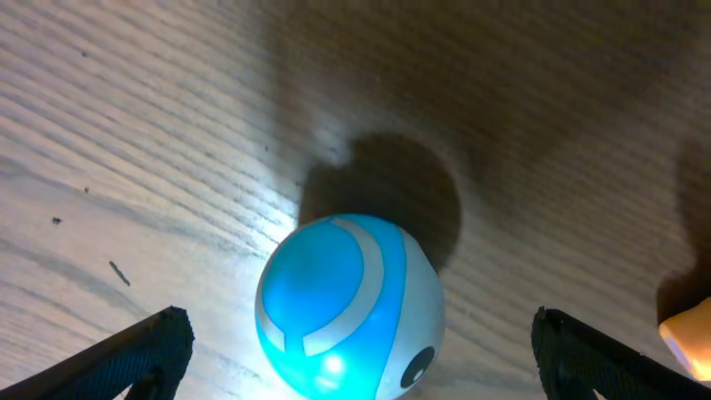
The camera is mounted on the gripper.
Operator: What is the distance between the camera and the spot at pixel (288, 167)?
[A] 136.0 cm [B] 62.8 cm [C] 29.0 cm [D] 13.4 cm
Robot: [D]
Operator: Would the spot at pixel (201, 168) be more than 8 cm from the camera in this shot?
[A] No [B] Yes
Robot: [B]
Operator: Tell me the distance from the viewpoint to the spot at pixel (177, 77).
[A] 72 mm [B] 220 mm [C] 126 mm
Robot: [C]
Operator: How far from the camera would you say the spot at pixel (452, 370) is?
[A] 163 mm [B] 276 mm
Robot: [A]
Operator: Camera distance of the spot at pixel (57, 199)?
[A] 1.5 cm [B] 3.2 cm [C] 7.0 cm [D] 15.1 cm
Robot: [D]
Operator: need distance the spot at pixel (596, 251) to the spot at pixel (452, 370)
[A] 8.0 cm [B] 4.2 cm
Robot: [A]
